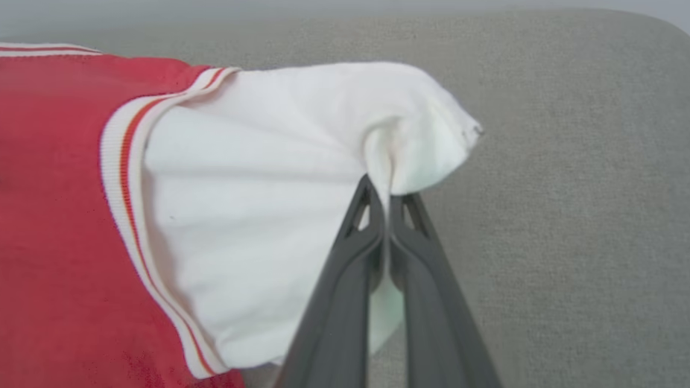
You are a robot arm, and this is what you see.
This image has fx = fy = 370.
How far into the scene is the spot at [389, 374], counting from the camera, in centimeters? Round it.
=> Approximately 22 cm
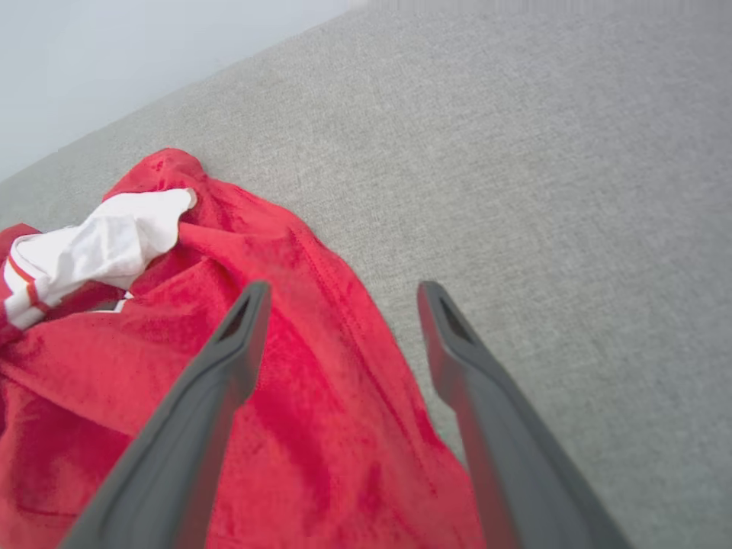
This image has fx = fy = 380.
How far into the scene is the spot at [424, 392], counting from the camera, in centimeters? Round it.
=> Approximately 16 cm
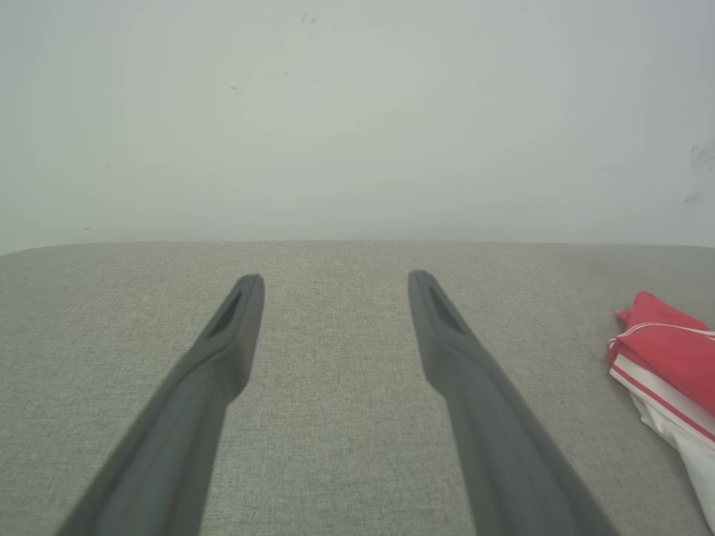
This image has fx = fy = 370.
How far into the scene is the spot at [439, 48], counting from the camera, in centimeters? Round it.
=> Approximately 51 cm
